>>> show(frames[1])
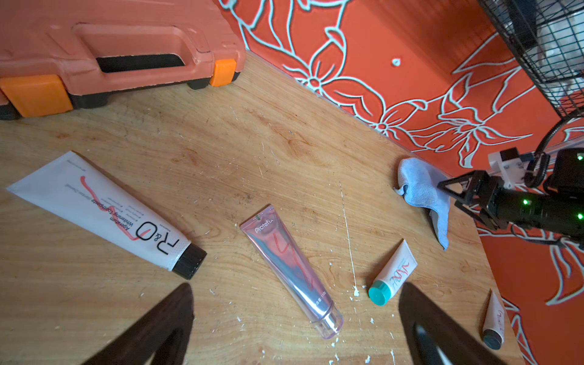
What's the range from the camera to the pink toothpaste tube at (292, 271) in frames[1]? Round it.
approx. 10 inches
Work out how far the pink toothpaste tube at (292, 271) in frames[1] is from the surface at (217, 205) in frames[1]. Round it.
approx. 5 inches
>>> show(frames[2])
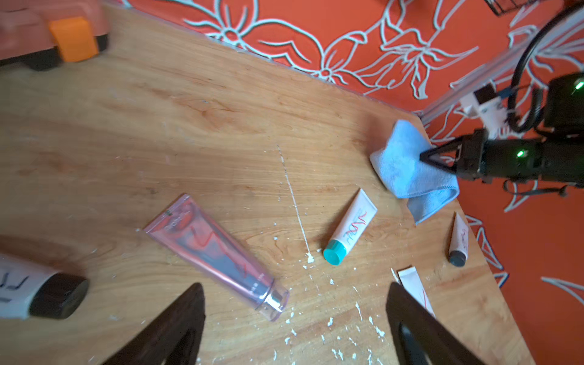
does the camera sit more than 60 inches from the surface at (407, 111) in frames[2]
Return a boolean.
false
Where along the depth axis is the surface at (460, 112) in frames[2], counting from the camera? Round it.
approx. 27 inches
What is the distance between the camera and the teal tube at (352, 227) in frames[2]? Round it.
approx. 12 inches
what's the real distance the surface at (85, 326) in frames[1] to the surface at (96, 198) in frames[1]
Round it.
approx. 4 inches
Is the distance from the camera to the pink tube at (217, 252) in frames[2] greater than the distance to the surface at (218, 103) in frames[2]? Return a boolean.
false
